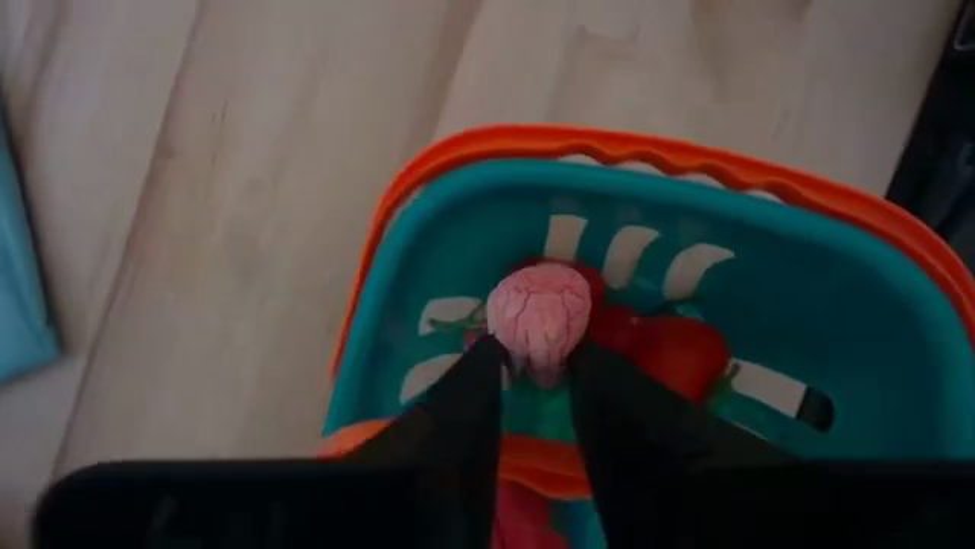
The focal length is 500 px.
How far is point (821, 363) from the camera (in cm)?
16.0
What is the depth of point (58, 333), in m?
0.26
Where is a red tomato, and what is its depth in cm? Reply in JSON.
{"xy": [681, 353], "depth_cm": 19.2}
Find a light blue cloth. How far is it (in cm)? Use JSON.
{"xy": [28, 340], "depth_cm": 24.9}
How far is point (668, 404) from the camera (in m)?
0.07
